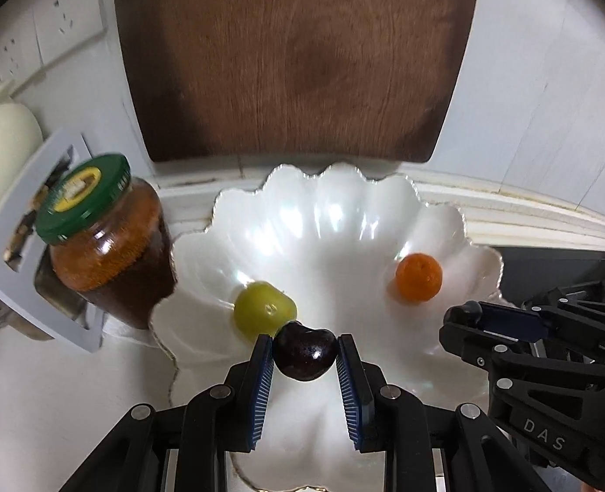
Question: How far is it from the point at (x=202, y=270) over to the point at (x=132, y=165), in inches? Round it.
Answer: Approx. 7 in.

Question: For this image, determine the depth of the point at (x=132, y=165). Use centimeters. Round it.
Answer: Approx. 25 cm.

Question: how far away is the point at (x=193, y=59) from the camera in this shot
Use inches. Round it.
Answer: Approx. 6 in.

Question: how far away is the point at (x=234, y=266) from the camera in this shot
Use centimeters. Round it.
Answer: Approx. 23 cm.

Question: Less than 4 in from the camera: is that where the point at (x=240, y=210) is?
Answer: No.

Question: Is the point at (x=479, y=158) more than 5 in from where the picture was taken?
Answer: Yes.

